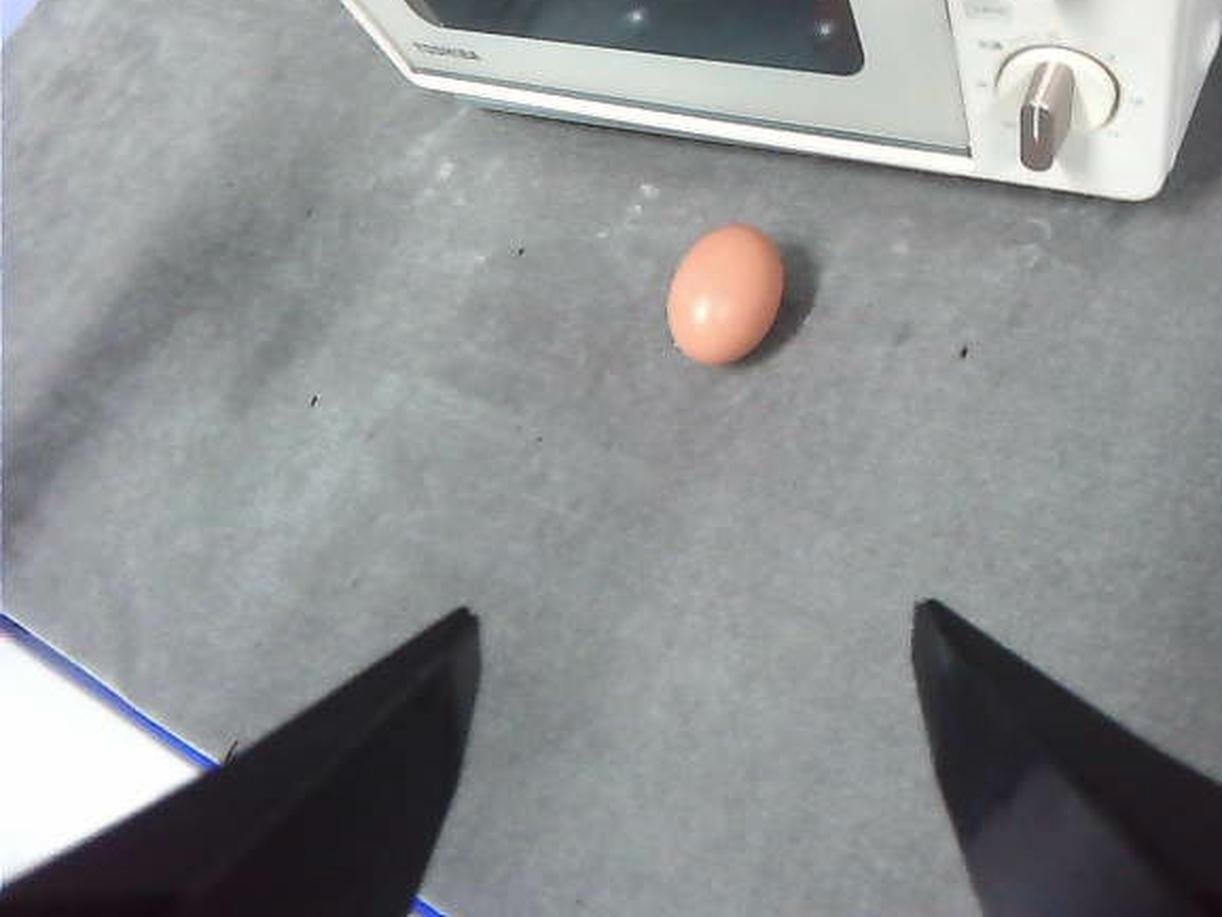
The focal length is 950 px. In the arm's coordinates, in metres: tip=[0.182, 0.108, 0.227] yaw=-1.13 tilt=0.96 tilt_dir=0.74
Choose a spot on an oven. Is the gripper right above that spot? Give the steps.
Oven: pixel (848, 9)
Spot straight below the gripper: (954, 826)
Error right in the picture ≈ 0.012 m (as if seen from straight overhead; perspective puts the point's pixel left of the landing spot)
Error up in the picture ≈ 0.230 m
Picture right, in the arm's axes = (cos(yaw), sin(yaw)) = (cos(-1.13), sin(-1.13)) = (0.427, -0.904)
Picture up, in the arm's axes = (-sin(yaw), cos(yaw)) = (0.904, 0.427)
Move = error right × picture right + error up × picture up = 0.012 × (0.427, -0.904) + 0.230 × (0.904, 0.427) = (0.213, 0.087) m
Target = tip + move = (0.182, 0.108) + (0.213, 0.087) = (0.395, 0.195) m
Length of the move = √(0.213² + 0.087²) = 0.230 m
Lined up (within 0.02 m)? 0.230 ≥ 0.02, so no
